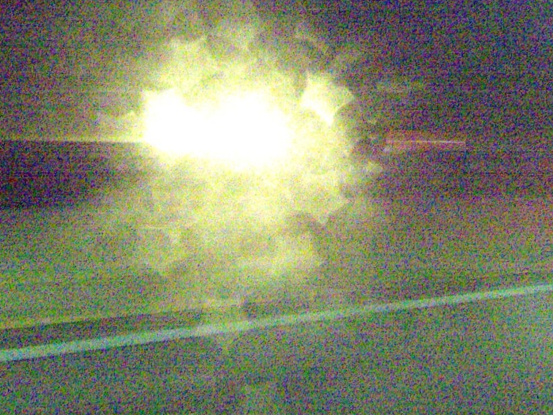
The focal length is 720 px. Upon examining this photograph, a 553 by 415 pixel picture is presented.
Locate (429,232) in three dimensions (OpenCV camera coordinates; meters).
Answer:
(1.81, 0.28, 8.62)

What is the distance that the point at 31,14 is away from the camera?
130ft

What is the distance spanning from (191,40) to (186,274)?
5177cm

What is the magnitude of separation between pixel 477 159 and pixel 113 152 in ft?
19.7

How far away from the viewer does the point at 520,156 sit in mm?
12620

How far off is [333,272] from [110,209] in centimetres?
251

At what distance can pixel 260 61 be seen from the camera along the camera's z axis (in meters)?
49.1

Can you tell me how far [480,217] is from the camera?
915 centimetres

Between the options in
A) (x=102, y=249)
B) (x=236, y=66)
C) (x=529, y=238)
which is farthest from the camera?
(x=236, y=66)

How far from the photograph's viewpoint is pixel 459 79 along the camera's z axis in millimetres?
20523

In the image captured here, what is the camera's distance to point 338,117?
18.3 meters

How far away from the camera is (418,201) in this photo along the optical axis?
851cm

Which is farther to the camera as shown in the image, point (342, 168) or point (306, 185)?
point (342, 168)

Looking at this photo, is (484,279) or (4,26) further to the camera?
(4,26)

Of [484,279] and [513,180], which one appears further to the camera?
[513,180]

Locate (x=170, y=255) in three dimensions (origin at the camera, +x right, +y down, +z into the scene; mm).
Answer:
(-1005, 425, 6876)

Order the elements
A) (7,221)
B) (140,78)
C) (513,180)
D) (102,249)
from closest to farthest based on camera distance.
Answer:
(7,221) → (102,249) → (513,180) → (140,78)

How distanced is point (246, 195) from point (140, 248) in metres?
1.25

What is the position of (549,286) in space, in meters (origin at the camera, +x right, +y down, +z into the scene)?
(2.88, 0.79, 7.68)

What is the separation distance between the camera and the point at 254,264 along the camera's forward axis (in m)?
7.25

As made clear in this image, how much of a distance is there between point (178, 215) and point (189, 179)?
1148mm

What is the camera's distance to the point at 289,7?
59.8 m

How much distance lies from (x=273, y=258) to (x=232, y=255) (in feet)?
1.56
